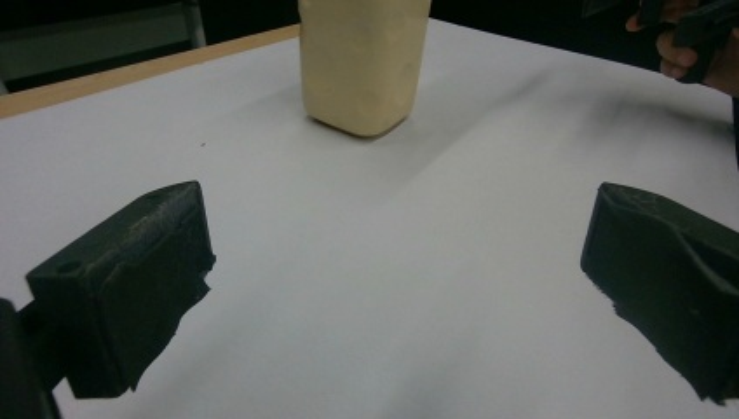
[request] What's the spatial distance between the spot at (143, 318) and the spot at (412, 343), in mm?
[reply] 131mm
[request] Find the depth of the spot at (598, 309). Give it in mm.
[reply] 196mm
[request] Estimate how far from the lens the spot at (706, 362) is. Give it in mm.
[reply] 61mm
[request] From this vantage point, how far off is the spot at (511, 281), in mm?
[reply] 206mm
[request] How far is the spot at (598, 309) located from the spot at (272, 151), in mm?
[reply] 239mm
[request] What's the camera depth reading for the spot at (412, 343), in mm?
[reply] 174mm
